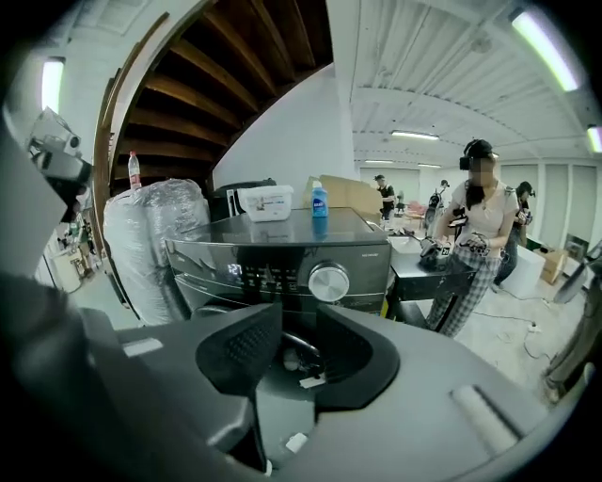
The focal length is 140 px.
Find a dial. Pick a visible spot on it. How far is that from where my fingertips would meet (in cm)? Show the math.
Where the fingertips would meet: pixel (293, 303), depth ≈ 10.7 cm
Dial: pixel (327, 281), depth ≈ 20.8 cm
Forward = object depth - fingertip depth = 20.8 - 10.7 = 10.1 cm
Right of the fingertips ≈ 4.7 cm
Down from the fingertips ≈ 1.6 cm
Total distance = √(forward² + right² + down²) = √(10.1² + 4.7² + 1.6²) = 11.3 cm
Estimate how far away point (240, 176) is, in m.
1.68
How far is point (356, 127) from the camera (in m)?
2.97
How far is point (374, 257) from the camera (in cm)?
20.7
